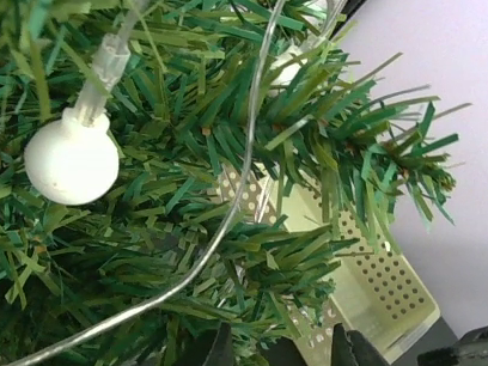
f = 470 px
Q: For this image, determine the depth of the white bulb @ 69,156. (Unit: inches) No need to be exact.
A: Approximately 3 inches.
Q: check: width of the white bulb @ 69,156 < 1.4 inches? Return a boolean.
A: True
